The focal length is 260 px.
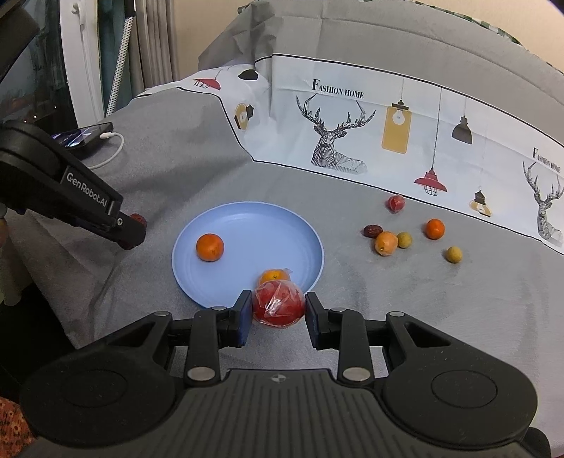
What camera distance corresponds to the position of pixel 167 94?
42.4 cm

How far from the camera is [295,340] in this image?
0.28 m

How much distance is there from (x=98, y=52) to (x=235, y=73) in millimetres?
596

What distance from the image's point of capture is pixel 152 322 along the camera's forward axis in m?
0.08

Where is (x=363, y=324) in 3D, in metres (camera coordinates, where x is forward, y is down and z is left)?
(0.086, 0.031, -0.029)

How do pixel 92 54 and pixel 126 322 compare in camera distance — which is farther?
pixel 92 54

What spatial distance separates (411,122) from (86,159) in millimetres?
635

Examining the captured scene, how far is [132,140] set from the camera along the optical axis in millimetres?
309

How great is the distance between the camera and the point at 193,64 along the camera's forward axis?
2.830 ft

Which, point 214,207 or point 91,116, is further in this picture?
point 91,116

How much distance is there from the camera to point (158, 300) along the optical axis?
293 mm

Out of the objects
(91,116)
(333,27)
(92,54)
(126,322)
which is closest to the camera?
(126,322)

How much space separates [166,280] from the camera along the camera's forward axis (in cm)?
31.6

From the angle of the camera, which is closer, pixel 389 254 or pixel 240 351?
pixel 240 351

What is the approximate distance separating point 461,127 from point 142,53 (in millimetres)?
973

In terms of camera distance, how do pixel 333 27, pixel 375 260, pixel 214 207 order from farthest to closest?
pixel 333 27
pixel 214 207
pixel 375 260

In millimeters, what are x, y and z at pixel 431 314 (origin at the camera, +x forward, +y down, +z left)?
(297, 103, -198)

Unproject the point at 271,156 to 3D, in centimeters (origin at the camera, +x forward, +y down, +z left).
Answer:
(57.1, -17.7, 2.1)

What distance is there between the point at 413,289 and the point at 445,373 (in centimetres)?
31.6

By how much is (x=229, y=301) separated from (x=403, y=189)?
42.3 cm

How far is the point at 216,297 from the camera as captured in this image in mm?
308

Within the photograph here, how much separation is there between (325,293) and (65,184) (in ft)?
0.98

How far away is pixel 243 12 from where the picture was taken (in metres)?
0.55
